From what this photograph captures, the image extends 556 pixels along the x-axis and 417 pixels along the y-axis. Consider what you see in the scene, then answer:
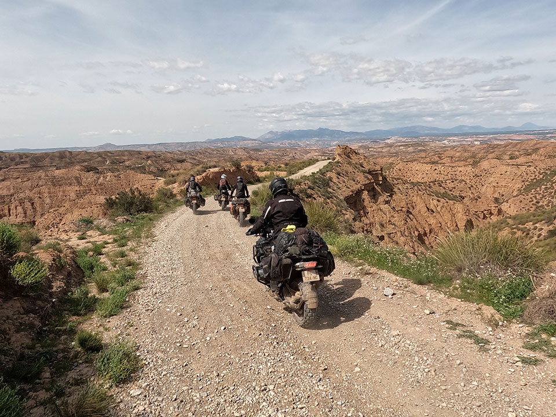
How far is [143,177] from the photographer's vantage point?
108ft

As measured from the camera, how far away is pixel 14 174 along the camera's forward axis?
3412cm

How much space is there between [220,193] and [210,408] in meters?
13.1

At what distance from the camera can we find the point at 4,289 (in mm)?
5684

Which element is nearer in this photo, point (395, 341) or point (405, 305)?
point (395, 341)

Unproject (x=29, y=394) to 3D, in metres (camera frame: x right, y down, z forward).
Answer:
(-3.04, 2.27, 3.78)

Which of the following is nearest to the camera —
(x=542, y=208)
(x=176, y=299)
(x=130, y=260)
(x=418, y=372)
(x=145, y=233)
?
(x=418, y=372)

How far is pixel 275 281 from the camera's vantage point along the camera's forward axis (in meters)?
5.46

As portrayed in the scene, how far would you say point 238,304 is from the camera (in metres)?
6.20

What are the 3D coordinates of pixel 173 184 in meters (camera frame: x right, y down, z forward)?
(-9.46, -2.18, 28.02)

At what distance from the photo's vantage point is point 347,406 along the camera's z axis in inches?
141

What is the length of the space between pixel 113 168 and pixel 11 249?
4728 cm

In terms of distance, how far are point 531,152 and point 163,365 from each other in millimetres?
91144

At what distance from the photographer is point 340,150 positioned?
34438 mm

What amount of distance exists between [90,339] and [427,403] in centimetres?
484

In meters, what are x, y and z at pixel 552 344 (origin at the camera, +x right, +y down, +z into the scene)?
(3.69, 1.83, 4.16)

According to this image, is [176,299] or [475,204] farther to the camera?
[475,204]

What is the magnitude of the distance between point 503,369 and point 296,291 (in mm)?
2977

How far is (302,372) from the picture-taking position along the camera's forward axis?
419 cm

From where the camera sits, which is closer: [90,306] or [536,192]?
[90,306]

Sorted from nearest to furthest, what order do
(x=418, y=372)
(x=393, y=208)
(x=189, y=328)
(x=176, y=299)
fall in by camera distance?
(x=418, y=372)
(x=189, y=328)
(x=176, y=299)
(x=393, y=208)

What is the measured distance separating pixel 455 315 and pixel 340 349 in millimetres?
2247

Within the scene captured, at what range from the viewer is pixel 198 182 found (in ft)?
83.5
